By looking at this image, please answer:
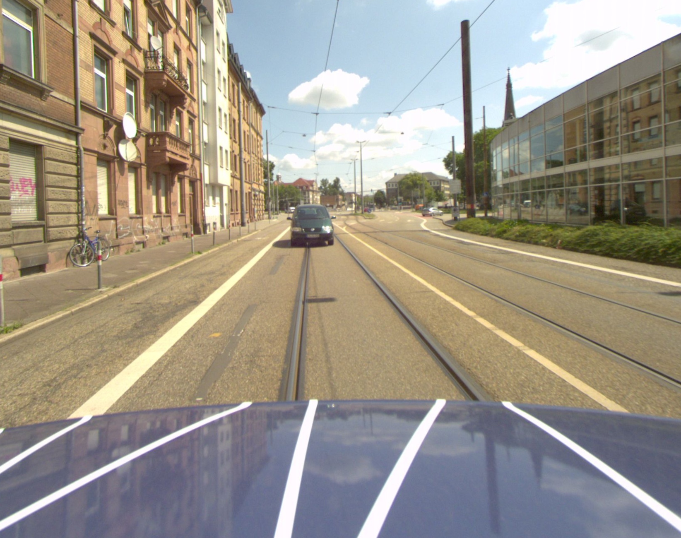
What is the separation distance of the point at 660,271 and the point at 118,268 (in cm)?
1377

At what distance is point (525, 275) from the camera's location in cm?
861

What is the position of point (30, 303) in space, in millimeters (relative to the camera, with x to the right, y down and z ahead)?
(-5836, 648, 6827)

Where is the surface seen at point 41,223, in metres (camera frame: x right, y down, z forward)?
(-7.74, -1.16, 9.11)

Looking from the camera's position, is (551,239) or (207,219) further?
(207,219)

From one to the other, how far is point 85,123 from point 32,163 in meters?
2.52

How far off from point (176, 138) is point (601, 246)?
16255 mm

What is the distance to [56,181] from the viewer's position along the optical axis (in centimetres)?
940

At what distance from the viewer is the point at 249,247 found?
55.3ft

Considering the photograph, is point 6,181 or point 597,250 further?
point 597,250

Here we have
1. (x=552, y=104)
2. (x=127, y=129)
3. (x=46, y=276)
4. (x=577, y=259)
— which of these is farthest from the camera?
(x=552, y=104)

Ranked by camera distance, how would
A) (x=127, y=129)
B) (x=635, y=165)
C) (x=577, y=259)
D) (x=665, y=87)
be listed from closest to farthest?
(x=577, y=259), (x=127, y=129), (x=665, y=87), (x=635, y=165)

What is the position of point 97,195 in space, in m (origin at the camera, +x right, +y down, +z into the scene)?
(-8.18, -2.44, 11.85)

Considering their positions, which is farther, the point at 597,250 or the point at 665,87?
the point at 665,87

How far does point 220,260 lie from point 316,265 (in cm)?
407

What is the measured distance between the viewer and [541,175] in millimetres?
22925

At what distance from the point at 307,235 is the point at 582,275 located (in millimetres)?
8952

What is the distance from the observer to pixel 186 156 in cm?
1743

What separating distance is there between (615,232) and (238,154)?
98.6ft

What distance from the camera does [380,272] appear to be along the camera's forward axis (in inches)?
367

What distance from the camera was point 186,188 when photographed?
64.9 feet

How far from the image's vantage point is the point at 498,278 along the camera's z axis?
27.3ft

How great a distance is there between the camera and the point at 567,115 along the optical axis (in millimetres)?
19660
